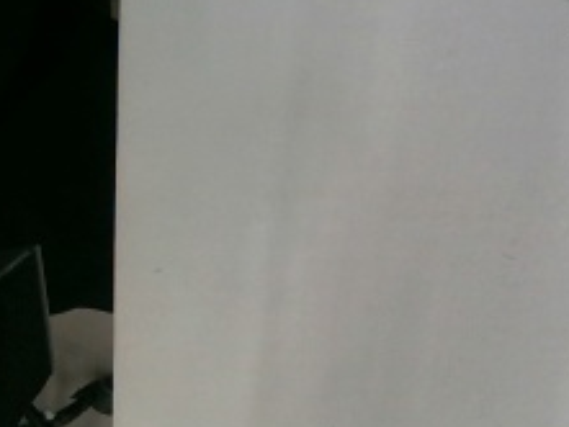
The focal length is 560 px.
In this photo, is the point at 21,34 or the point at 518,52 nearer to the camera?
the point at 518,52

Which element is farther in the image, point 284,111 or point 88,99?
point 88,99

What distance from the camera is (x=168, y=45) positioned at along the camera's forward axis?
23.5 cm

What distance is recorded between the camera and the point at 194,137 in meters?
0.239

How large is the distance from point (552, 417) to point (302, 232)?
5.48 inches

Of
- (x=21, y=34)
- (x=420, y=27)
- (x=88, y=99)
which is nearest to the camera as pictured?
(x=420, y=27)

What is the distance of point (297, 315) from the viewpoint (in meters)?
0.246

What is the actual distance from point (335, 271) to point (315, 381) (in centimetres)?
5.1

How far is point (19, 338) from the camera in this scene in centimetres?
8.2

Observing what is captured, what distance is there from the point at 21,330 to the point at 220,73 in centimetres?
17.2

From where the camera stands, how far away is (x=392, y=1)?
9.12 inches

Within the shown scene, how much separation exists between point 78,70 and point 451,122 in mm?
242

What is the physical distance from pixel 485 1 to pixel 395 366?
0.158m

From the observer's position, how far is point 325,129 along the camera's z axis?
0.238 metres

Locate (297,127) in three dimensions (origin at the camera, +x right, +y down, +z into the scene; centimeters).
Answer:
(0.5, -3.6, 23.8)

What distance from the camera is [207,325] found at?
9.74 inches

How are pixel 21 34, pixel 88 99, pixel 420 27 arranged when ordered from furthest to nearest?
pixel 88 99 → pixel 21 34 → pixel 420 27

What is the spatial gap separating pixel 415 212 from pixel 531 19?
0.295ft

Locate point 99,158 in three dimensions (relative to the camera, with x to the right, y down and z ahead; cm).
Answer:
(-12.2, -3.6, 36.4)

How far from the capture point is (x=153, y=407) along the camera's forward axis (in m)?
0.252

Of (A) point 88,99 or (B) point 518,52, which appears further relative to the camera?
(A) point 88,99

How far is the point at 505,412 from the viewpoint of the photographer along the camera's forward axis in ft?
0.819

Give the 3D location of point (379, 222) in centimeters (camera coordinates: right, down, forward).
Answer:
(4.1, 0.4, 24.1)
